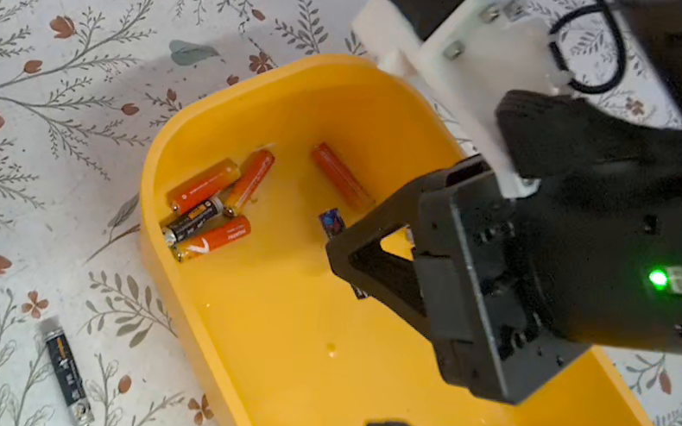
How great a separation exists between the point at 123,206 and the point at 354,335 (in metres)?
0.135

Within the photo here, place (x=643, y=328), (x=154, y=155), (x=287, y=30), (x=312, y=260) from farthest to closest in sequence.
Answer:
1. (x=287, y=30)
2. (x=312, y=260)
3. (x=154, y=155)
4. (x=643, y=328)

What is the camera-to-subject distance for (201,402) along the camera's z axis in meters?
0.290

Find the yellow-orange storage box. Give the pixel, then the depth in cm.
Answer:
(331, 383), 31.5 cm

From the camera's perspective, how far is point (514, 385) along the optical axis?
216 mm

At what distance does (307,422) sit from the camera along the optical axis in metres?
0.303

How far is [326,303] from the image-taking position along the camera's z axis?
0.326 metres

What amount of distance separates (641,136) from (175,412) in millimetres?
212

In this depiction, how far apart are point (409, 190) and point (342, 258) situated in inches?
2.08

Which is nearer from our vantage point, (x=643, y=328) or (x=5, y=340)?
(x=643, y=328)

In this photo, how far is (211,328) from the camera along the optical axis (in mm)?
293

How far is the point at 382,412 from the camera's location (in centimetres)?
32.3

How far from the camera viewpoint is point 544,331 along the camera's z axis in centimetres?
22.1

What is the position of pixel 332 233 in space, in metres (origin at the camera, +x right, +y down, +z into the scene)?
(-0.008, 0.010, 0.339)

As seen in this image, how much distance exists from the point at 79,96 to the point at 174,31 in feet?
0.243

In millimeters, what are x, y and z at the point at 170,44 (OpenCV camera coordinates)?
(-102, -95, 335)

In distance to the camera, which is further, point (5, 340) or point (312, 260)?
point (312, 260)

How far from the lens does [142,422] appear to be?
274 millimetres
